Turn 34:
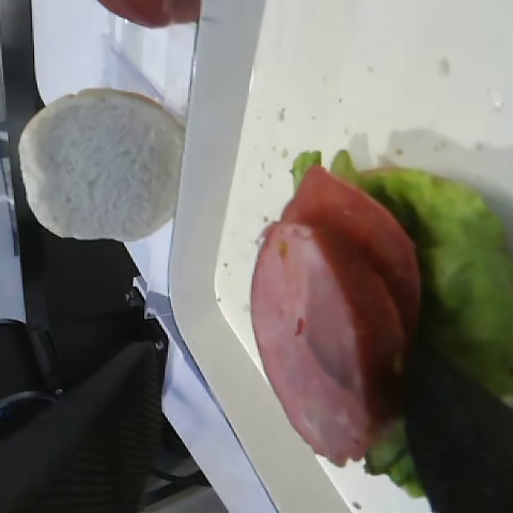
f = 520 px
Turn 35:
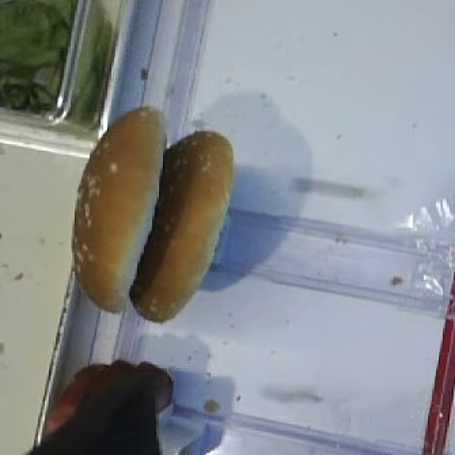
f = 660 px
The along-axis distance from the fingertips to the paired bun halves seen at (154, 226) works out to 16 centimeters.
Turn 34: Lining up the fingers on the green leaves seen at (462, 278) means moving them 4 centimeters right and 2 centimeters up.
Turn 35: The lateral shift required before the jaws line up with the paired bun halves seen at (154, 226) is 6 centimeters left.
